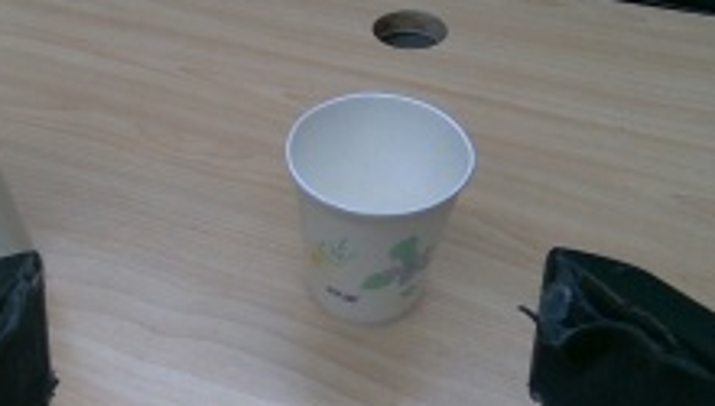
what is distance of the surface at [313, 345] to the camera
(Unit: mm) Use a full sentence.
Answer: In this image, the depth of the surface at [313, 345] is roughly 311 mm.
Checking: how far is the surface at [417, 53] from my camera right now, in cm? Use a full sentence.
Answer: Looking through the camera, the surface at [417, 53] is about 48.0 cm away.
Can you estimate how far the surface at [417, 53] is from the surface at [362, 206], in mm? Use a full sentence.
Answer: A straight line from the surface at [362, 206] to the surface at [417, 53] would be 192 mm long.
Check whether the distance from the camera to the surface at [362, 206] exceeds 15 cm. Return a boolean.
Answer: true
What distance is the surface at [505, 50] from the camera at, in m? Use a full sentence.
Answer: Relative to the camera, the surface at [505, 50] sits at a depth of 0.485 m.
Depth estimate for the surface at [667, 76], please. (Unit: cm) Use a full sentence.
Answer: Along the camera's viewing axis, the surface at [667, 76] is 47.2 cm out.
